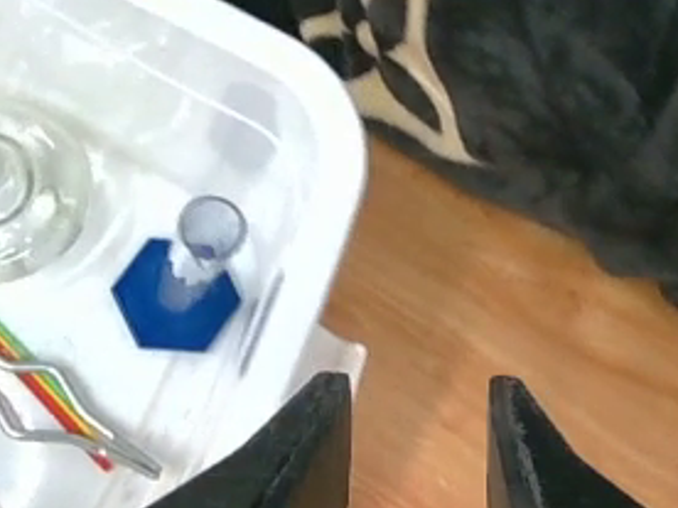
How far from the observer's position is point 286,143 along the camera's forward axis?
34.1cm

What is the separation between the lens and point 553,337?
48.3cm

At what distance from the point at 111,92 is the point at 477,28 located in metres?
0.14

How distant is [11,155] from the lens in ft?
1.31

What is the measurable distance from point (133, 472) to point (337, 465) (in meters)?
0.34

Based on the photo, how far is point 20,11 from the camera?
0.35 metres

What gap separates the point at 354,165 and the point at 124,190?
0.20 meters

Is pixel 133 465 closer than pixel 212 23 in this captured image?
No

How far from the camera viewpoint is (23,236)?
408 mm

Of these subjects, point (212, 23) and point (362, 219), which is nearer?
point (212, 23)

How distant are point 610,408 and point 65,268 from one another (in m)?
0.28

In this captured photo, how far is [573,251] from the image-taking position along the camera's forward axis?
493 mm

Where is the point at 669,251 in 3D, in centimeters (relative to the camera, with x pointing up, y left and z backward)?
(0.1, -12.6, -35.2)

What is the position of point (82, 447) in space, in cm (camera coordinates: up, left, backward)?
(-8.8, 11.4, -44.7)

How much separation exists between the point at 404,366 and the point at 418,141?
0.11 m

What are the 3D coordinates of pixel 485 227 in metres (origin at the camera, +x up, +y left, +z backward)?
(0.014, -0.076, -0.490)

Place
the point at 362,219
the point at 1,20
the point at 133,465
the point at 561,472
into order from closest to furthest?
the point at 561,472
the point at 1,20
the point at 133,465
the point at 362,219

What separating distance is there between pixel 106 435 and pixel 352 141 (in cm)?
21.4

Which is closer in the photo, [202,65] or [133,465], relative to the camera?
[202,65]

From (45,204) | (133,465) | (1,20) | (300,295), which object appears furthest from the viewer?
(133,465)

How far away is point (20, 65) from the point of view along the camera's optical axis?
1.320 feet

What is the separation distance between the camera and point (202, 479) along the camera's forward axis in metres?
0.10

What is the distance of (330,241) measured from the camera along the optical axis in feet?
0.97
